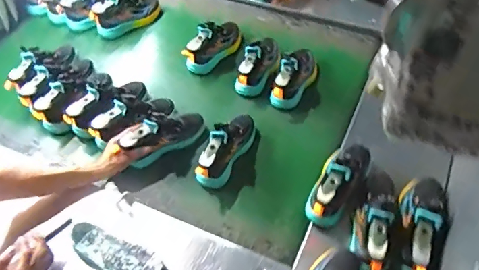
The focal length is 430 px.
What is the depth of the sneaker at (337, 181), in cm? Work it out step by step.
Opposite edges: (362, 145), (313, 224)
Real size across the line of sight ≈ 18.1 cm
Size in pixels = √((362 - 313)² + (224 - 145)²) = 93 px
Distance = focal length · real size / size in pixels = 430 · 18.1 / 93 = 83.7 cm
